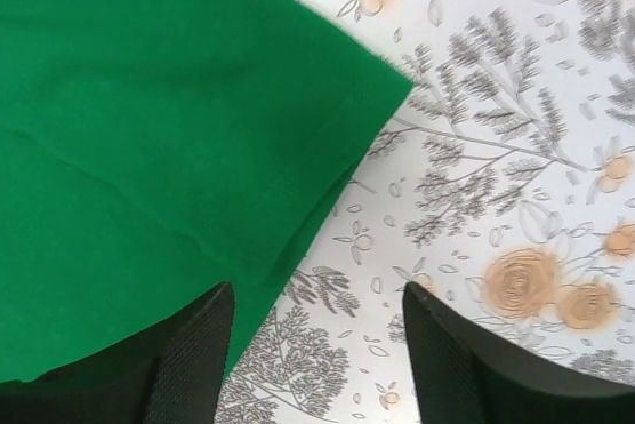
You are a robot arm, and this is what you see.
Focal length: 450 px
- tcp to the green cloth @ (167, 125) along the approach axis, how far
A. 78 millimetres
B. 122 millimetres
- A. 78 millimetres
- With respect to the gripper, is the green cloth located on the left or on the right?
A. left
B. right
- A. left
